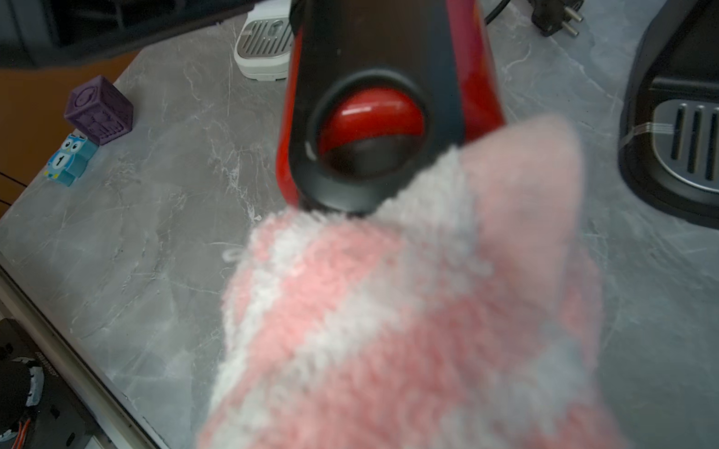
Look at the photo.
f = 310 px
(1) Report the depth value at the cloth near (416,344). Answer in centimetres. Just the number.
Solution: 4.5
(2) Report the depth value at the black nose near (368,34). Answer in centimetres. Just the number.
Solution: 8.0
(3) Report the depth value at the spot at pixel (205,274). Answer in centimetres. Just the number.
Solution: 29.7
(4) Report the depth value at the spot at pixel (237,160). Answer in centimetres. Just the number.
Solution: 35.3
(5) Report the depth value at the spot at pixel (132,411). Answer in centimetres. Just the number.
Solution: 25.4
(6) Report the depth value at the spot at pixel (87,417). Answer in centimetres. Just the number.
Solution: 25.3
